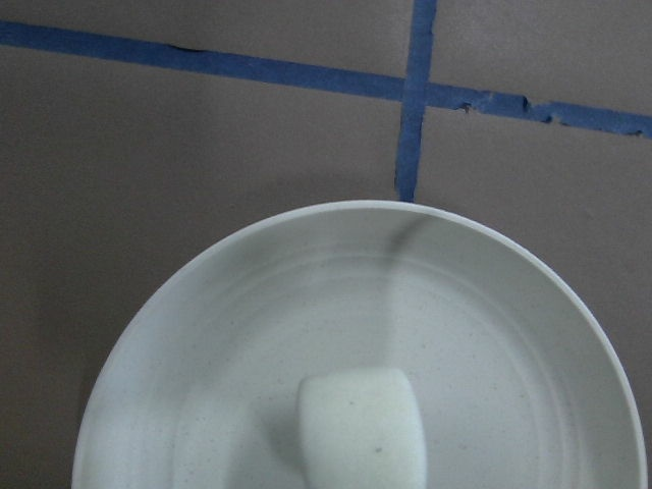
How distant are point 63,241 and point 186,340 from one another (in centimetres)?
6.4

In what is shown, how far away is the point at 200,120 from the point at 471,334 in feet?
0.455

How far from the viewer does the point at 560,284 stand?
17.3 centimetres

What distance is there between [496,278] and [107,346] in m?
0.153

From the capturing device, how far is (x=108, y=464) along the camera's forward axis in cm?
16.7

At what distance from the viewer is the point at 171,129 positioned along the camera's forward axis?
190 millimetres

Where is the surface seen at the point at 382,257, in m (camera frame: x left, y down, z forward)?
(-0.022, 0.004, 0.185)

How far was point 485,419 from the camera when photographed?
18.9 centimetres

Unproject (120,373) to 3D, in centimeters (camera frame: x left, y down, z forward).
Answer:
(7.2, 4.4, 16.5)

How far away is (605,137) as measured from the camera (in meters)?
0.202

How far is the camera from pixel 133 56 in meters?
0.190

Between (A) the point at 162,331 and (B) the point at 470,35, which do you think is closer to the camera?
(A) the point at 162,331

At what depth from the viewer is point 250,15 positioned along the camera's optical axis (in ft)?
0.637

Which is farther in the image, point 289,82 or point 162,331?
point 289,82

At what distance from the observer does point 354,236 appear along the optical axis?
0.179 meters

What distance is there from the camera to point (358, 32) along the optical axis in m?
0.197

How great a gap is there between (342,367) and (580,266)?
10.8 cm

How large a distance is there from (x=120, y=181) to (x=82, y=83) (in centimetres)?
4.3

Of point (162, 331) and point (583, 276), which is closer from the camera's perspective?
point (162, 331)

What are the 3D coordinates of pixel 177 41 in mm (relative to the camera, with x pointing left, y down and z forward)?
(60, -83, 192)

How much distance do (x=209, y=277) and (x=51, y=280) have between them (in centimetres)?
6.7
